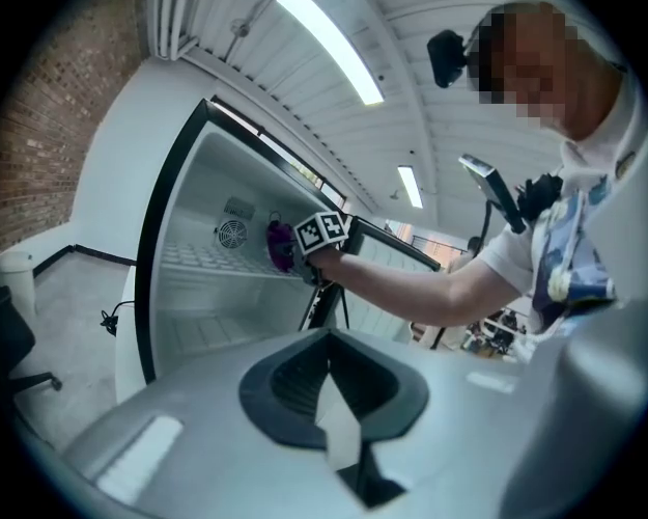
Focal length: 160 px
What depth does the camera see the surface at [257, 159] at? 186 millimeters
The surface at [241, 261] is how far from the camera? 344 millimeters
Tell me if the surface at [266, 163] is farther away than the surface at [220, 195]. Nope
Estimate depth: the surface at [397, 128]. 1462 millimeters
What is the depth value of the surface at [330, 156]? 2620 millimeters
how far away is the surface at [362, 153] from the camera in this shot 2270 millimeters
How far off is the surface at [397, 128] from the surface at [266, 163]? 2173 millimeters
